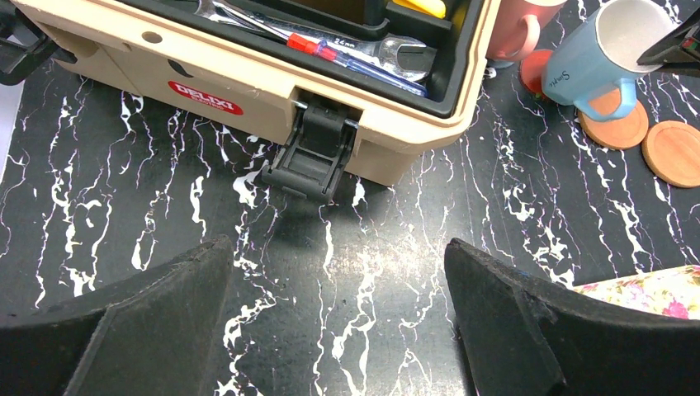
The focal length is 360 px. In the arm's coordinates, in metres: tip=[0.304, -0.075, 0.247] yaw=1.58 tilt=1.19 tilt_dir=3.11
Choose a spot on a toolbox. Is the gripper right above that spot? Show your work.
Toolbox: at (348, 124)
Spot straight below the gripper: (321, 287)
Error right in the picture ≈ 0.013 m
Error up in the picture ≈ 0.102 m
Picture right, in the arm's axes = (cos(yaw), sin(yaw)) = (cos(1.58), sin(1.58)) = (-0.009, 1.000)
Picture up, in the arm's axes = (-sin(yaw), cos(yaw)) = (-1.000, -0.009)
Move = error right · picture right + error up · picture up = 0.013 · (-0.009, 1.000) + 0.102 · (-1.000, -0.009) = (-0.102, 0.012) m
New position = tip + move = (0.304, -0.075) + (-0.102, 0.012) = (0.202, -0.063) m
Length of the move = √((-0.102)² + 0.012²) = 0.103 m
Lined up (within 0.02 m)? 0.103 ≥ 0.02, so no
